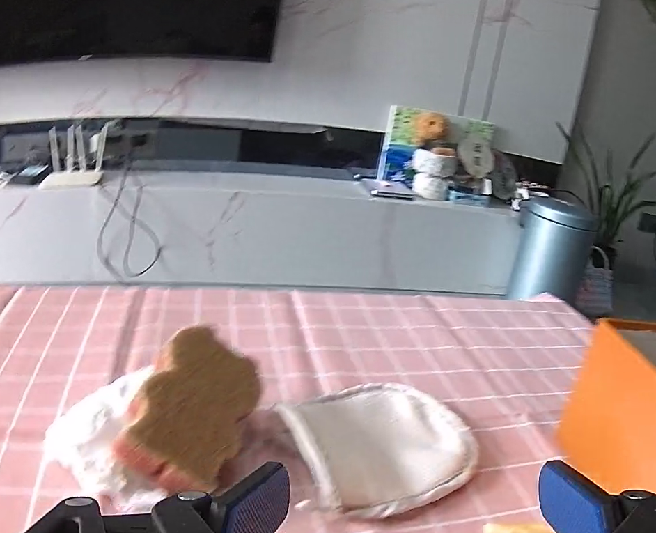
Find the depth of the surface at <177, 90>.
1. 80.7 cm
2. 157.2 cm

2

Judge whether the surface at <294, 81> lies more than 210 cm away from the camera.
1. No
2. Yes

1

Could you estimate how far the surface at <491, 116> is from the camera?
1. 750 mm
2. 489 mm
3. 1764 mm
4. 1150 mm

3

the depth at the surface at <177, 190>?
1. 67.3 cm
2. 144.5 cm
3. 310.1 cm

2

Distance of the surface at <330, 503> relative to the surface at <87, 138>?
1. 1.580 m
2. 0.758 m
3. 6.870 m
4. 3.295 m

1

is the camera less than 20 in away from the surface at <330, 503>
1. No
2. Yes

2

